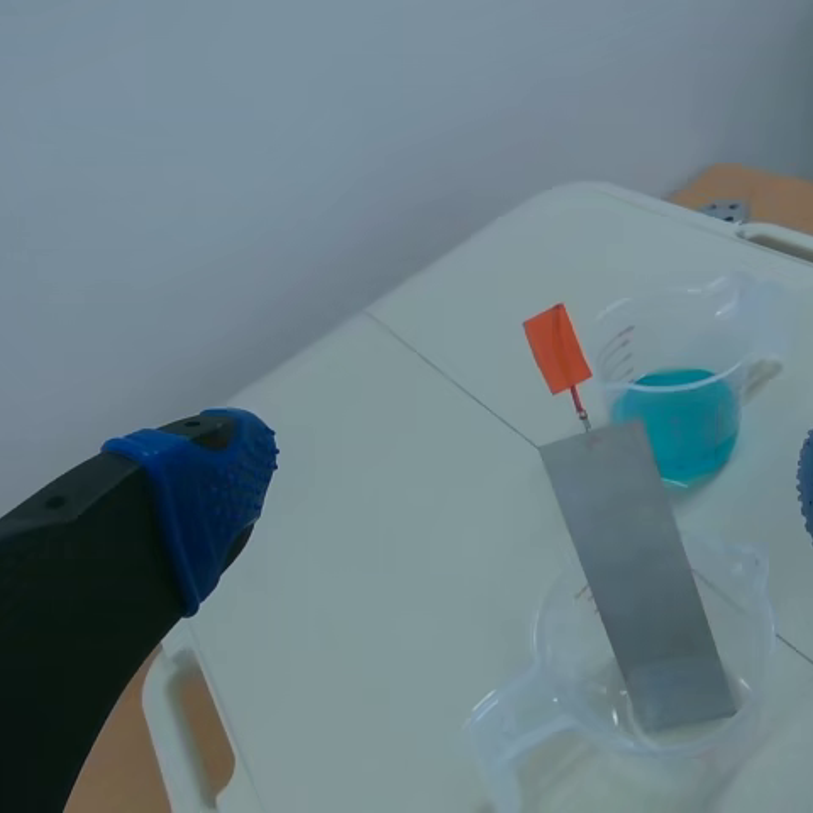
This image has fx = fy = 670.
[INFO] the thin grey metal plate at pixel (603, 473) width (real): 43 mm
[INFO] camera range to the thin grey metal plate at pixel (603, 473): 279 mm
